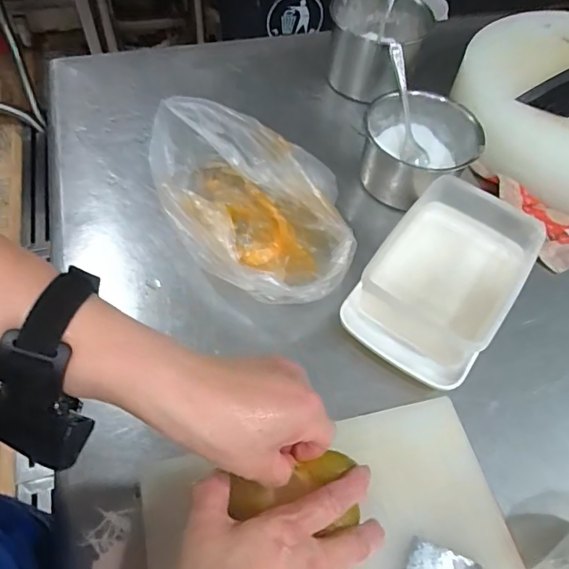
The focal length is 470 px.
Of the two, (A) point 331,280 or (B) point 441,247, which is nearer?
(A) point 331,280

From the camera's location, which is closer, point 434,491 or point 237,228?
point 434,491

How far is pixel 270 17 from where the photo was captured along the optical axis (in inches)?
60.72

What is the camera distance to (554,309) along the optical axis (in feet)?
1.680

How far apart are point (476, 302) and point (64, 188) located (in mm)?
486

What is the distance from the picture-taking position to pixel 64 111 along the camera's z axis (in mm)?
649

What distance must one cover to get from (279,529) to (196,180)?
0.418 meters

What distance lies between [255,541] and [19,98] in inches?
94.02

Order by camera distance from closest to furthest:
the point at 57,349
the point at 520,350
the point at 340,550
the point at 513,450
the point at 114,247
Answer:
the point at 57,349 → the point at 340,550 → the point at 513,450 → the point at 520,350 → the point at 114,247

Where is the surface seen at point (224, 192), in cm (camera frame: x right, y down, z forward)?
(-7.3, -11.2, 57.4)

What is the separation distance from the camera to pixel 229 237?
488 millimetres

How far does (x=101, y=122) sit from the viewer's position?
0.627m

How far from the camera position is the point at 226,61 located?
712mm

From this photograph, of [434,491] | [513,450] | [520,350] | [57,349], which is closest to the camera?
[57,349]

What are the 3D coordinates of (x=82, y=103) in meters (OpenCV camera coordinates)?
(-0.278, -0.250, 0.653)

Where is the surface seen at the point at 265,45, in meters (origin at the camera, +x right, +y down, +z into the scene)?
(-0.031, -0.390, 0.773)

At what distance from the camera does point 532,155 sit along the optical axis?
0.586m

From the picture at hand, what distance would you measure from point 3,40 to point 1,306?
2295 millimetres

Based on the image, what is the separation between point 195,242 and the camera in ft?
1.522

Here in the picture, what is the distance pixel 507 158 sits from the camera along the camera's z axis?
0.595 m

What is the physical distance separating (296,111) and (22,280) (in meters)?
0.532

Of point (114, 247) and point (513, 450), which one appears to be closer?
point (513, 450)

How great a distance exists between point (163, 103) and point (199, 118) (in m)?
0.044
